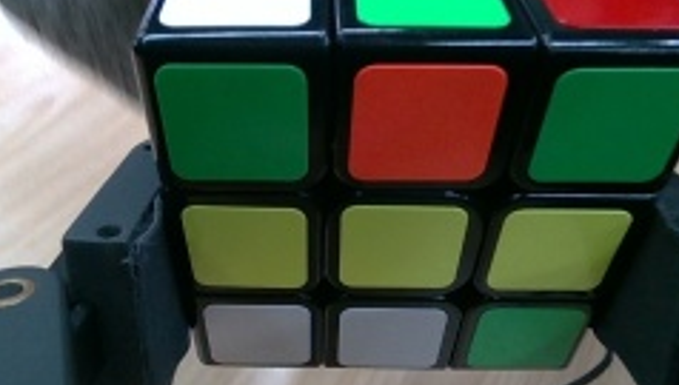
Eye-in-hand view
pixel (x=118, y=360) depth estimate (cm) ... 7.7
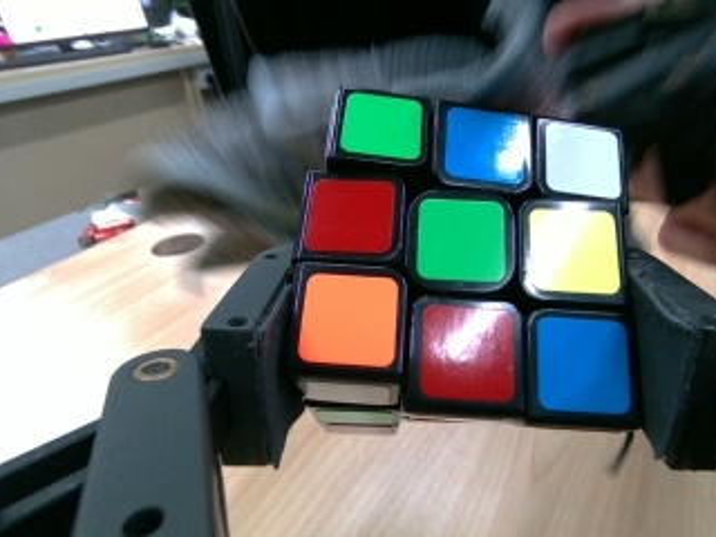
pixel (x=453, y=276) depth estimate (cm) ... 8.6
